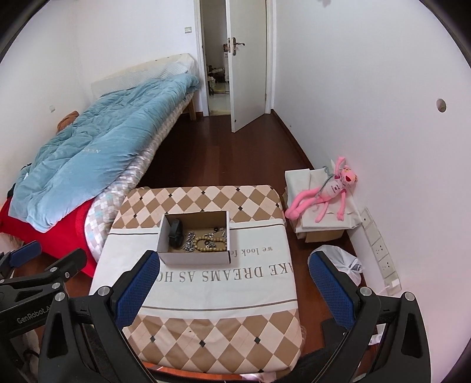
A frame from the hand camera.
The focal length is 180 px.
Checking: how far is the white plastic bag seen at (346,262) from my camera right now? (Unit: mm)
683 mm.
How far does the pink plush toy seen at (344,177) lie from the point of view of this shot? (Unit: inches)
30.6 in.
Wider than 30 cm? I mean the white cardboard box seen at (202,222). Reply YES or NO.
NO.
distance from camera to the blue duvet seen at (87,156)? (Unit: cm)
54.9 cm.
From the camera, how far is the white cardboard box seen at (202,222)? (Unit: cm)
50.7 cm.
